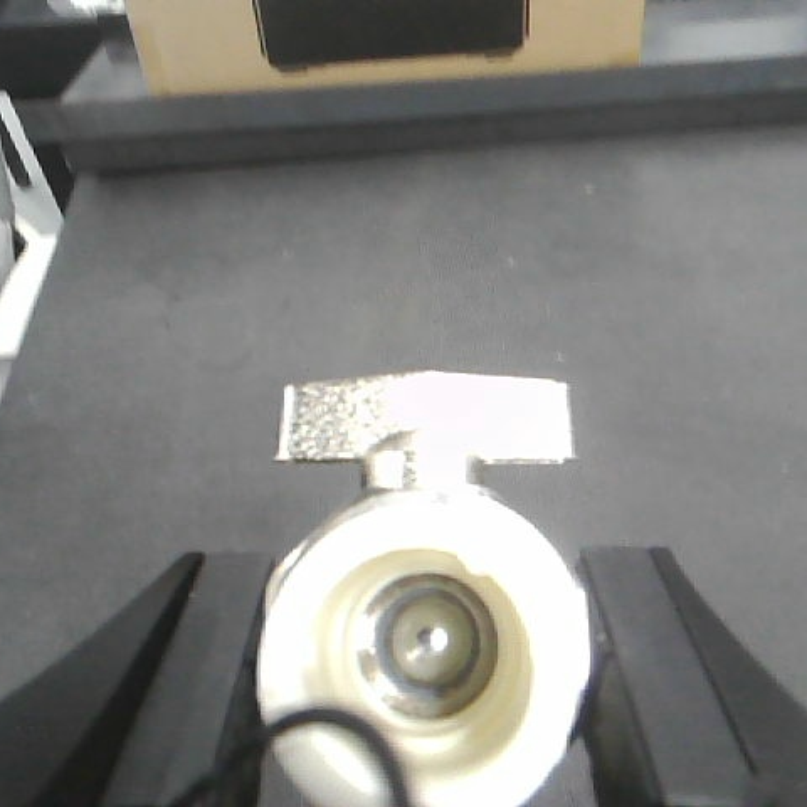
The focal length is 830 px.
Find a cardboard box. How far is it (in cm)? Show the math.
Pixel: (200, 46)
Opposite edges: (137, 47), (639, 47)
Apparent size = 639 - 137 = 502 px
True size ≈ 45.7 cm
Distance from the camera = focal length · true size / apparent size = 830 · 45.7 / 502 = 75.6 cm
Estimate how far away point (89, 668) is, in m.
0.087
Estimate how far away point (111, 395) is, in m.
0.635
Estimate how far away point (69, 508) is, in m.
0.564
